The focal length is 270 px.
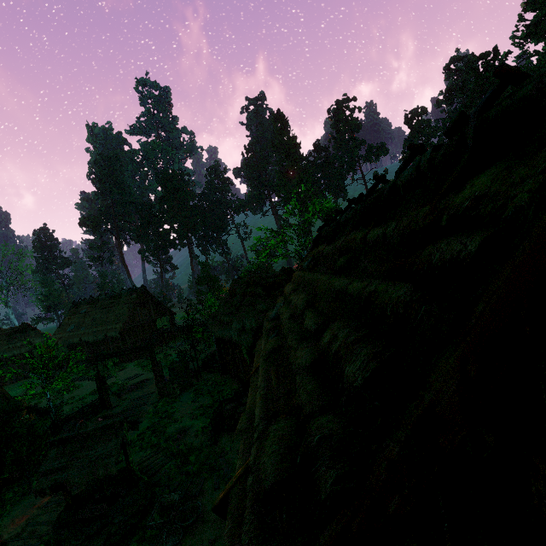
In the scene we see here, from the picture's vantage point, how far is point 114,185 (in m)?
58.8

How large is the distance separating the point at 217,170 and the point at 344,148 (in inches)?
1139

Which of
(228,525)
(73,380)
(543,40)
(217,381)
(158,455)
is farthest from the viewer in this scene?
(543,40)

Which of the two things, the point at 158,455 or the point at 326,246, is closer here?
the point at 326,246

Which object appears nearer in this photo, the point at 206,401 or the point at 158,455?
the point at 158,455

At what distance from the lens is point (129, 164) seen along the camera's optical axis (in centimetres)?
7462

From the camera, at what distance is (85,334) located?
31672mm

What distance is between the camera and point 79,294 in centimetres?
7075

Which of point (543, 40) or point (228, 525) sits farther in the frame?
point (543, 40)

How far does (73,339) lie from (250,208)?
40918mm

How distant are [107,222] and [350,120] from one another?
5373cm

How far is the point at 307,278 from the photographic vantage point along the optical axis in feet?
28.1

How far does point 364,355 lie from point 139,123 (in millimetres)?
88167

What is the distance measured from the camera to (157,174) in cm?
5688

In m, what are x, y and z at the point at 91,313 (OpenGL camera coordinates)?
(-22.50, -5.03, -33.88)

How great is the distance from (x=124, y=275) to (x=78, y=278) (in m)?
11.1

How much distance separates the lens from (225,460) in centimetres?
1005

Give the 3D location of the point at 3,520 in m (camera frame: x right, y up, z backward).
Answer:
(-9.24, -8.50, -9.37)

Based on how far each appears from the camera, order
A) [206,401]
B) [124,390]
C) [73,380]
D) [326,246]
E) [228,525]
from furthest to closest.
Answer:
[73,380]
[124,390]
[206,401]
[326,246]
[228,525]

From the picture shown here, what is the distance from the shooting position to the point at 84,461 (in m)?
7.66

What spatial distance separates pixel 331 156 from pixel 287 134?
10243 millimetres

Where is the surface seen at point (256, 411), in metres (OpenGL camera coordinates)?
(-0.30, -2.47, -4.86)

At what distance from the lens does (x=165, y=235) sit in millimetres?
61312
